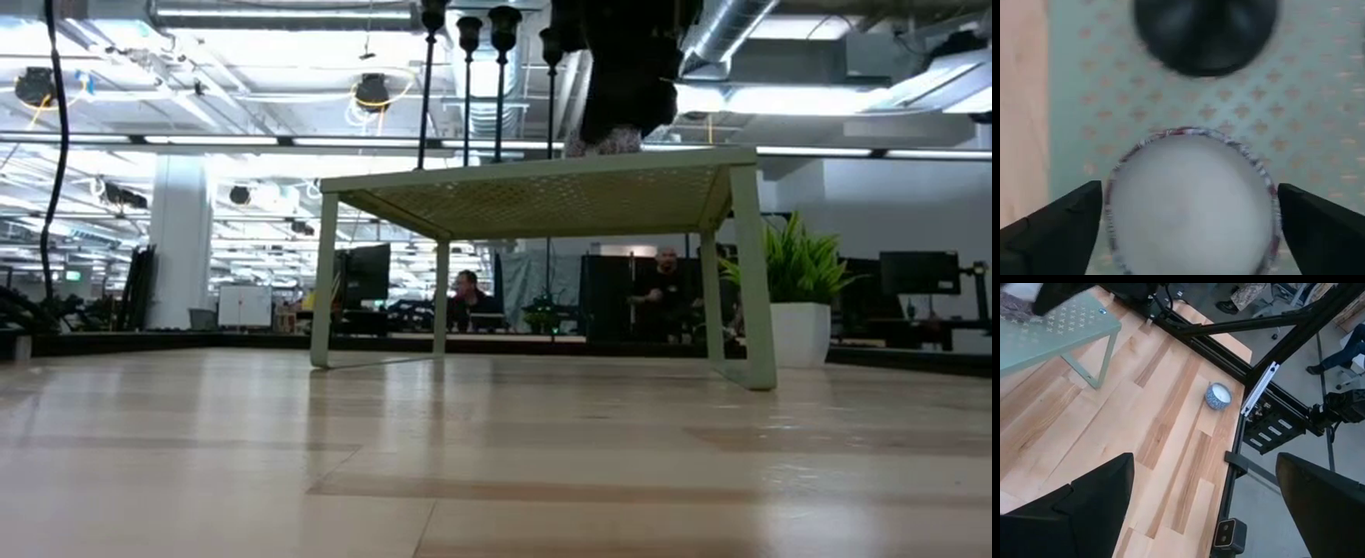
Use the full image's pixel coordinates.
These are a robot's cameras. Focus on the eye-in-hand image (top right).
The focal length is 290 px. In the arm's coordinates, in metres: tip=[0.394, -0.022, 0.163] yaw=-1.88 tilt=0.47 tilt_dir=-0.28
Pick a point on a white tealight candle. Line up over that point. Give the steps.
White tealight candle: at (1189, 217)
Where the gripper would land: (1191, 194)
Error right in the image ~ -0.002 m
Error up in the image ~ -0.007 m
Image right, in the arm's axes = (cos(yaw), sin(yaw)) = (cos(-1.88), sin(-1.88)) = (-0.304, -0.953)
Image up, in the arm's axes = (-sin(yaw), cos(yaw)) = (0.953, -0.304)
Move = error right * image right + error up * image up = -0.002 * (-0.304, -0.953) + (-0.007) * (0.953, -0.304) = (-0.006, 0.004) m
New position = tip + move = (0.394, -0.022) + (-0.006, 0.004) = (0.388, -0.018) m
Distance to move = sqrt((-0.006)**2 + 0.004**2) = 0.007 m
Lined up already (within 0.02 m)? 0.007 < 0.02, so yes
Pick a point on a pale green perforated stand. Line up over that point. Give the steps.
Pale green perforated stand: at (1306, 108)
Where the gripper would land: (1191, 194)
Error right in the image ~ 0.056 m
Error up in the image ~ 0.038 m
Image right, in the arm's axes = (cos(yaw), sin(yaw)) = (cos(-1.88), sin(-1.88)) = (-0.304, -0.953)
Image up, in the arm's axes = (-sin(yaw), cos(yaw)) = (0.953, -0.304)
Move = error right * image right + error up * image up = 0.056 * (-0.304, -0.953) + 0.038 * (0.953, -0.304) = (0.019, -0.065) m
New position = tip + move = (0.394, -0.022) + (0.019, -0.065) = (0.413, -0.087) m
Distance to move = sqrt(0.019**2 + (-0.065)**2) = 0.068 m
Lined up already (within 0.02 m)? 0.068 >= 0.02, so no
